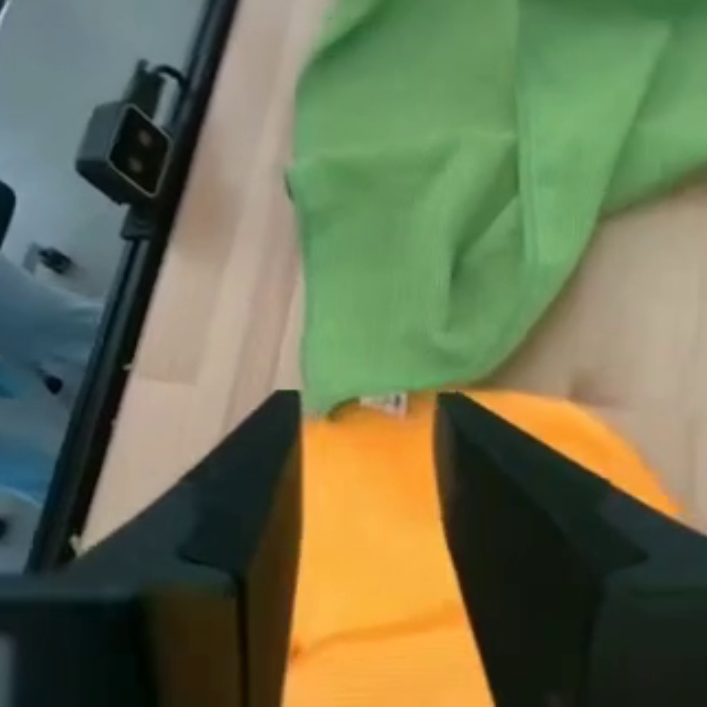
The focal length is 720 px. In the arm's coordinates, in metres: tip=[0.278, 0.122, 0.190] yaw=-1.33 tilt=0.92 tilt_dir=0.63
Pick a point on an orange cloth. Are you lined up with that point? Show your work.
Orange cloth: at (382, 637)
Going straight down, the gripper lands at: (577, 575)
Error right in the image ≈ -0.066 m
Error up in the image ≈ -0.021 m
Image right, in the arm's axes = (cos(yaw), sin(yaw)) = (cos(-1.33), sin(-1.33)) = (0.238, -0.971)
Image up, in the arm's axes = (-sin(yaw), cos(yaw)) = (0.971, 0.238)
Move = error right · image right + error up · image up = -0.066 · (0.238, -0.971) + (-0.021) · (0.971, 0.238) = (-0.036, 0.059) m
Target = tip + move = (0.278, 0.122) + (-0.036, 0.059) = (0.242, 0.181) m
Length of the move = √((-0.036)² + 0.059²) = 0.069 m
Lined up (within 0.02 m)? 0.069 ≥ 0.02, so no
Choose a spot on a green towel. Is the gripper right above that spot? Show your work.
Green towel: at (567, 56)
Going straight down, the gripper lands at: (577, 575)
Error right in the image ≈ 0.034 m
Error up in the image ≈ 0.231 m
Image right, in the arm's axes = (cos(yaw), sin(yaw)) = (cos(-1.33), sin(-1.33)) = (0.238, -0.971)
Image up, in the arm's axes = (-sin(yaw), cos(yaw)) = (0.971, 0.238)
Move = error right · image right + error up · image up = 0.034 · (0.238, -0.971) + 0.231 · (0.971, 0.238) = (0.232, 0.022) m
Target = tip + move = (0.278, 0.122) + (0.232, 0.022) = (0.510, 0.144) m
Length of the move = √(0.232² + 0.022²) = 0.233 m
Lined up (within 0.02 m)? 0.233 ≥ 0.02, so no
